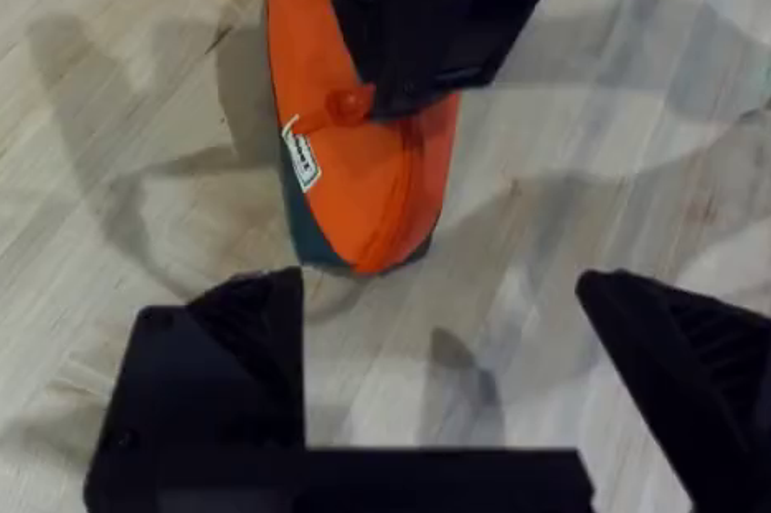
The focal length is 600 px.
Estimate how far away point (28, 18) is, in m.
0.363
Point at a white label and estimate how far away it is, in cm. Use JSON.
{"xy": [304, 164], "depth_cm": 31.3}
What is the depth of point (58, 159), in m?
0.336
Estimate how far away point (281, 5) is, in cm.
31.5
